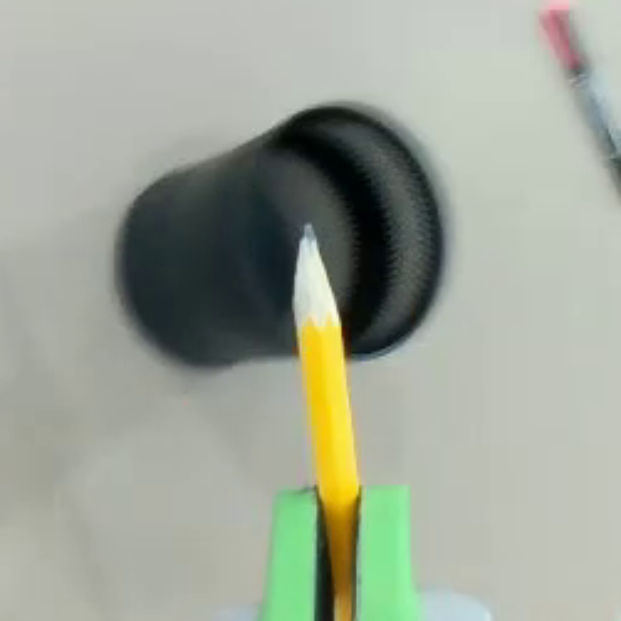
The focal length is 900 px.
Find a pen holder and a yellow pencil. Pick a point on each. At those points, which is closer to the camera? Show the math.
Pen holder: at (209, 243), depth ~ 28.2 cm
Yellow pencil: at (322, 362), depth ~ 14.1 cm
Depths: 14.1 < 28.2
Answer: yellow pencil
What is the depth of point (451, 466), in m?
0.434
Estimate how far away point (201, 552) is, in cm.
35.3
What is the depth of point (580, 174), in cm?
50.8
